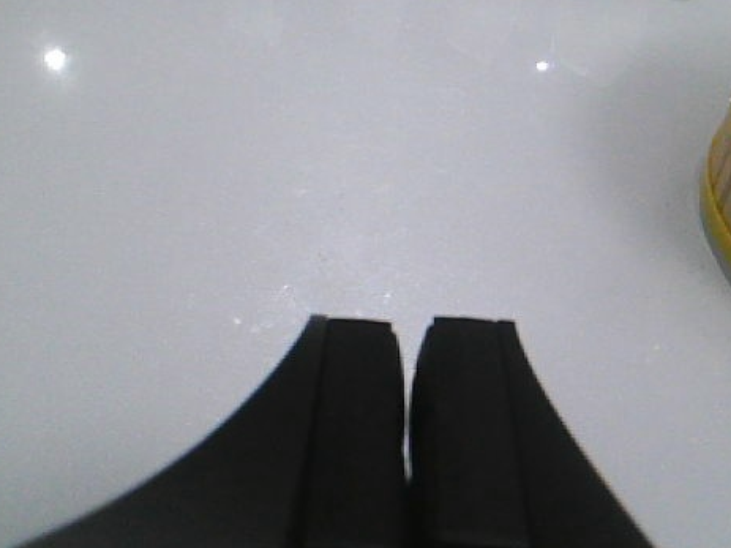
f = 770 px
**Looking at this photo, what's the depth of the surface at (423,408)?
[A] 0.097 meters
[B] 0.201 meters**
A

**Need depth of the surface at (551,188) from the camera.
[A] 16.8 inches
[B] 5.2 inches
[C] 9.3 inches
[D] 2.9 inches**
A

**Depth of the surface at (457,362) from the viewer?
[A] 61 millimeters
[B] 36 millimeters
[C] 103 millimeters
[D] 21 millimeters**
C

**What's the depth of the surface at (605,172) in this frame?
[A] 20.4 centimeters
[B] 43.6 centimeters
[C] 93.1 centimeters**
B

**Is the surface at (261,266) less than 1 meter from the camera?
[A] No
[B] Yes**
B

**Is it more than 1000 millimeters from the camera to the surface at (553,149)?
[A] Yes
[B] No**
B

